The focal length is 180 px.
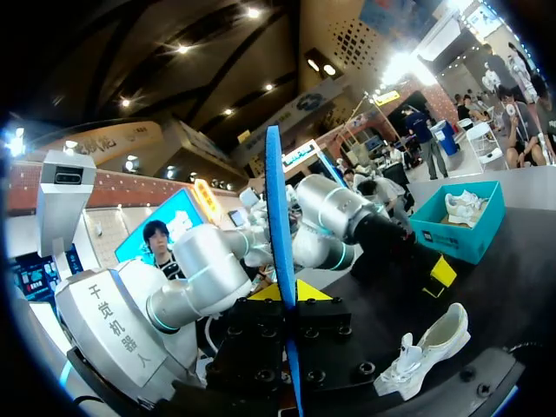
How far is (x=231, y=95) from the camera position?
15.329 ft

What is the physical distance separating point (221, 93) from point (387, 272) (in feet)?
19.08

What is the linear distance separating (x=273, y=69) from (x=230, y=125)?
2535 millimetres

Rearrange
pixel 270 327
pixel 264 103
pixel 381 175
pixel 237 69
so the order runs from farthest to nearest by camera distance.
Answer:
1. pixel 264 103
2. pixel 237 69
3. pixel 381 175
4. pixel 270 327

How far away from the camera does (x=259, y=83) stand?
191.26 inches

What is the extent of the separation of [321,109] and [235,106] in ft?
10.10

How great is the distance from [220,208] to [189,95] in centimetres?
345.5

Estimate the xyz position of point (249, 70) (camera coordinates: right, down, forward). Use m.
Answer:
(-1.209, -4.223, 4.094)

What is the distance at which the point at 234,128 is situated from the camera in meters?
6.12

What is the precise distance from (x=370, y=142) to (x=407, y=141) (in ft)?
4.63

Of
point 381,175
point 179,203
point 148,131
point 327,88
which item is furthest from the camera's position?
point 327,88

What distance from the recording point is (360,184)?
204.4 centimetres

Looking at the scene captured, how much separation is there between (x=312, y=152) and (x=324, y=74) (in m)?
3.19

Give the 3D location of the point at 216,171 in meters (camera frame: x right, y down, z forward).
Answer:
(-2.502, -1.425, 5.731)

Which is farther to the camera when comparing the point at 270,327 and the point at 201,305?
the point at 201,305

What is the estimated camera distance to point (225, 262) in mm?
355

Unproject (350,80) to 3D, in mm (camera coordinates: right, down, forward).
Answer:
(2161, -4814, 5060)

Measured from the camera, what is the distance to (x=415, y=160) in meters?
4.50

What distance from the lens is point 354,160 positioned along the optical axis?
6068 mm

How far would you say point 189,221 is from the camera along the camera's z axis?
1.32 meters

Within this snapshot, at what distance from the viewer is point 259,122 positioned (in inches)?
264.87

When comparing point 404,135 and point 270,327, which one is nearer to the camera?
point 270,327

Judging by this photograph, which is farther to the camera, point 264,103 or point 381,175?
point 264,103
